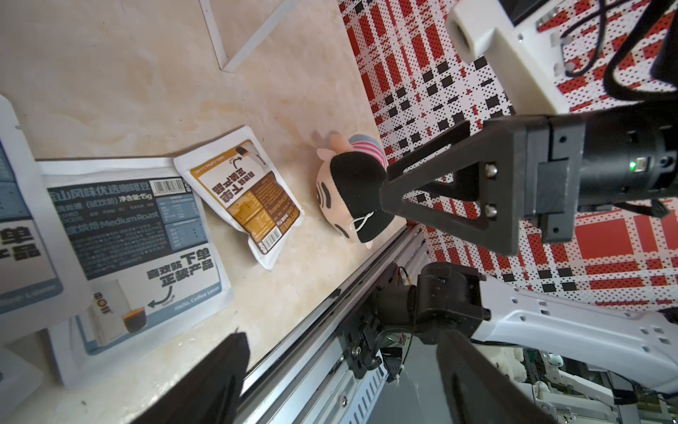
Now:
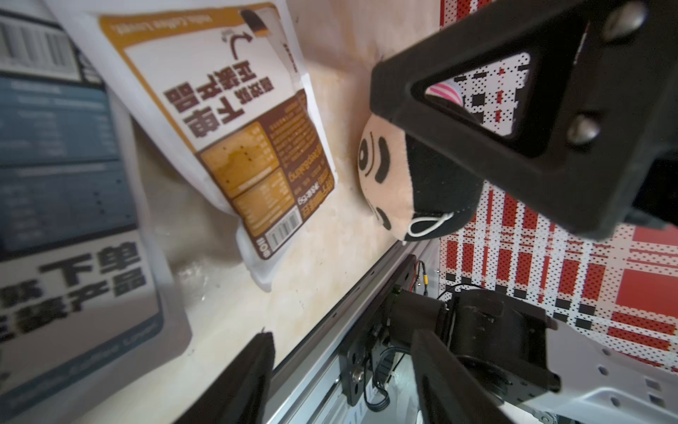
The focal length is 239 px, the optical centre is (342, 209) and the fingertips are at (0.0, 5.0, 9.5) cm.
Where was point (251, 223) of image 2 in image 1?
[254, 235]
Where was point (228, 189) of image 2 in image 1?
[241, 221]
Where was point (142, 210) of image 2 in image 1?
[208, 235]
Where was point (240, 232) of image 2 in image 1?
[249, 240]
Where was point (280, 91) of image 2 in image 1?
[258, 175]
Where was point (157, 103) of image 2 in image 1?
[210, 193]
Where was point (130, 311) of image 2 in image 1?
[209, 277]
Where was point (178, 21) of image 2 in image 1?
[213, 162]
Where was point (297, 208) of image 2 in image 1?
[277, 227]
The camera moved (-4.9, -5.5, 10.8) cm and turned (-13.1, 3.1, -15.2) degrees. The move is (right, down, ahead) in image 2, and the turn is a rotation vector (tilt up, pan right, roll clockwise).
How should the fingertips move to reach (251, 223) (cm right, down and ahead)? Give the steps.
In image 1: (254, 235)
Lens distortion: small
Without the rotation = (254, 235) rotated by (13.1, -3.1, 15.2) degrees = (241, 154)
Disparity in y = 154 - 223 = -69 px
Pixels from centre = 154 - 209 = -55 px
Depth = (focal length * move down - pixels from centre * move ahead) / disparity = (239 * (-5.5) - (-55) * 10.8) / (-69) = (-1314.5 - (-594)) / (-69) = -720.5 / (-69) = 10.4 cm
Right of the camera = (x - centre x) * depth / focal length = (251 - 342) * 10.4 / 239 = -4.0 cm
Down from the camera = (y - centre y) * depth / focal length = (223 - 209) * 10.4 / 239 = 0.6 cm
Offset = (right, down, depth) - fingertips = (-4.0, 0.6, 10.4) - (0.0, 5.0, 9.5) = (-4.0, -4.4, 0.9) cm
Between the fingers? no
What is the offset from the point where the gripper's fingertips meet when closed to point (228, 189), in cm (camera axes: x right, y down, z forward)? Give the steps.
In image 1: (241, 221)
Lens distortion: small
Without the rotation = (241, 221) rotated by (13.1, -3.1, 15.2) degrees = (230, 136)
Disparity in y = 136 - 189 = -53 px
Pixels from centre = 136 - 209 = -73 px
Depth = (focal length * move down - pixels from centre * move ahead) / disparity = (239 * (-5.5) - (-73) * 10.8) / (-53) = (-1314.5 - (-788.4)) / (-53) = -526.1 / (-53) = 9.9 cm
Right of the camera = (x - centre x) * depth / focal length = (228 - 342) * 9.9 / 239 = -4.7 cm
Down from the camera = (y - centre y) * depth / focal length = (189 - 209) * 9.9 / 239 = -0.8 cm
Offset = (right, down, depth) - fingertips = (-4.7, -0.8, 9.9) - (0.0, 5.0, 9.5) = (-4.7, -5.8, 0.4) cm
Between the fingers? no
